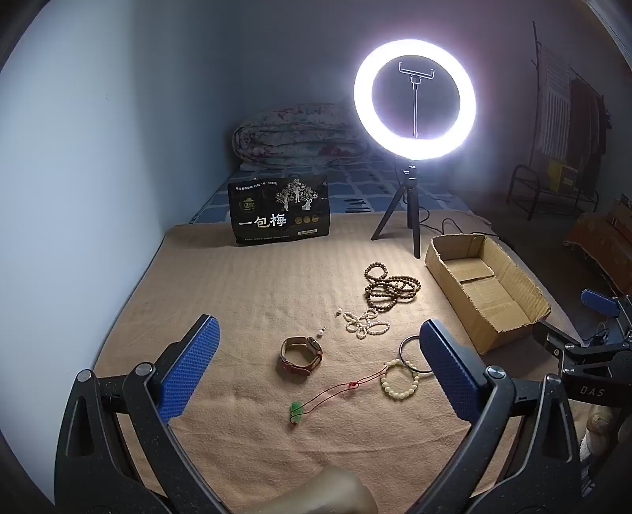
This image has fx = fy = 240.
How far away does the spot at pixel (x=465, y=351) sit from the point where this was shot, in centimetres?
about 7.4 cm
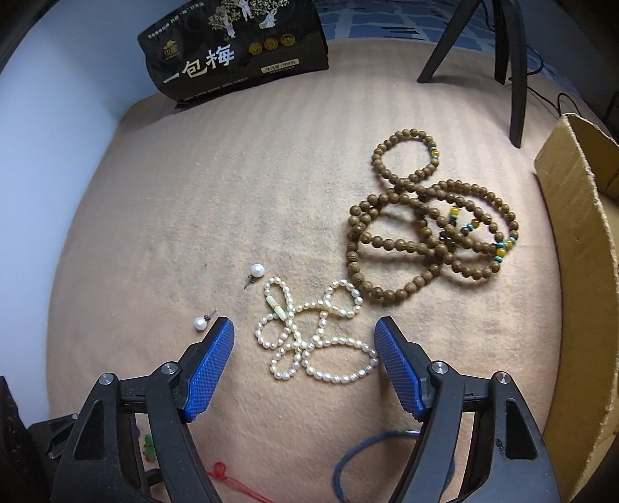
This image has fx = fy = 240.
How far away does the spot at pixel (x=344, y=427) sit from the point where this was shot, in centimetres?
about 10.2 cm
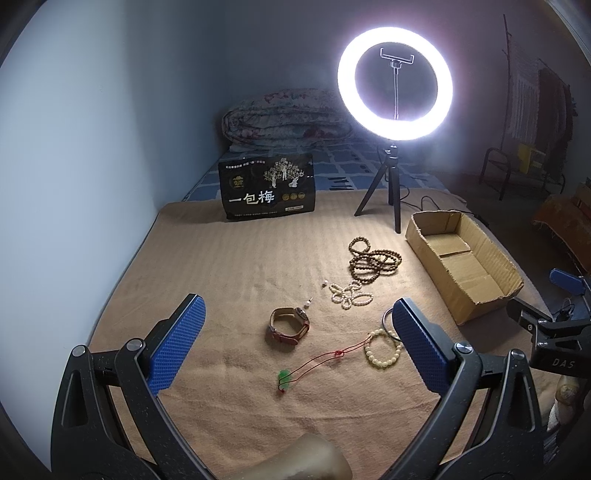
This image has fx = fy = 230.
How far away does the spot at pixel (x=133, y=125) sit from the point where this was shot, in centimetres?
about 43.9 cm
